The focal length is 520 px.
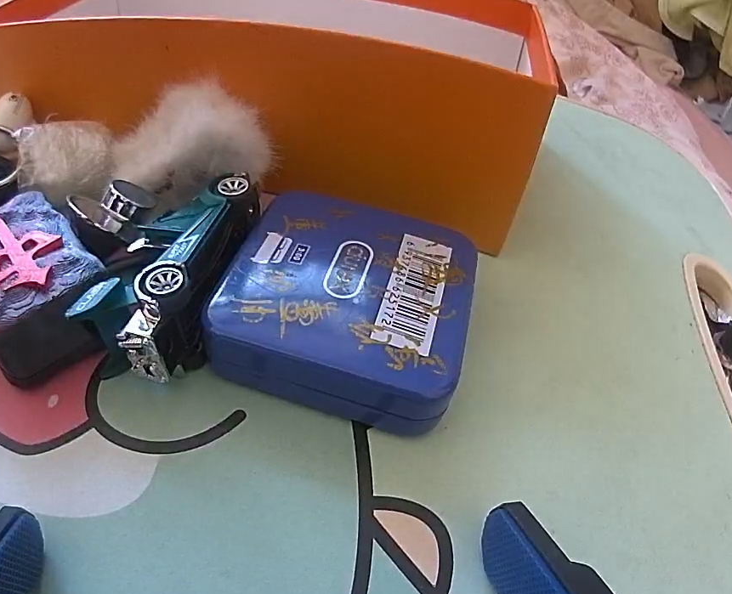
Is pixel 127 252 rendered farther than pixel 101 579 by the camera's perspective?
Yes

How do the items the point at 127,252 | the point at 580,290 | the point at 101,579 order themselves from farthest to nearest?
the point at 580,290 → the point at 127,252 → the point at 101,579

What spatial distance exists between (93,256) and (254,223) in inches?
2.00

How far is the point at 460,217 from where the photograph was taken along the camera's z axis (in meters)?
0.186

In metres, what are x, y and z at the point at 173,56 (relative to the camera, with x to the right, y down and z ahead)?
(-0.062, -0.086, 0.160)

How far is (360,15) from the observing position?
25.5 centimetres

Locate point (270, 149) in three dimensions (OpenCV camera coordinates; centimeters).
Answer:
(-3.2, -5.3, 18.0)

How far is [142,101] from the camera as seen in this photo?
176mm

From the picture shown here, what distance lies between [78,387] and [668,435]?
0.624 ft

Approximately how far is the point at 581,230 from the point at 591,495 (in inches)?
4.81

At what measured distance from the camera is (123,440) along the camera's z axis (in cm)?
12.4

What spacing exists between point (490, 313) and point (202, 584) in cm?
12.2

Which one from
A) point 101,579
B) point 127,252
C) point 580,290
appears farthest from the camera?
point 580,290

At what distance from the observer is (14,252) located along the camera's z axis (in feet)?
0.416

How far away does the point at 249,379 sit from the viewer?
0.135 metres

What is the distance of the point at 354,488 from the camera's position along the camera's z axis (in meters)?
0.127

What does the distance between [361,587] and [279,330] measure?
2.58 inches

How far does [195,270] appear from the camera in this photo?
0.135 m

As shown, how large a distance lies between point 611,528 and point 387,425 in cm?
7.4

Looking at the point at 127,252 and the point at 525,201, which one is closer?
the point at 127,252

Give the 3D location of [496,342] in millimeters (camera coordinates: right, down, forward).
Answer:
(43, 14, 167)

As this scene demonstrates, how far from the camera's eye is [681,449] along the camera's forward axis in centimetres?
15.1

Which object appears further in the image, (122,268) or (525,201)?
(525,201)
